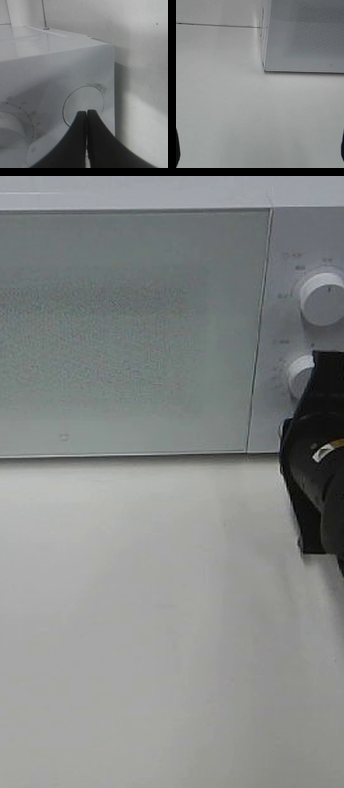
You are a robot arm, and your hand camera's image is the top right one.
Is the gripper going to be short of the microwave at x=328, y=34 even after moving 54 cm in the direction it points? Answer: No.
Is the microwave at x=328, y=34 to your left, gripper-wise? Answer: No.
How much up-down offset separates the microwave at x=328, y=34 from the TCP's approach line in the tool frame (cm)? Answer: 2.0 up
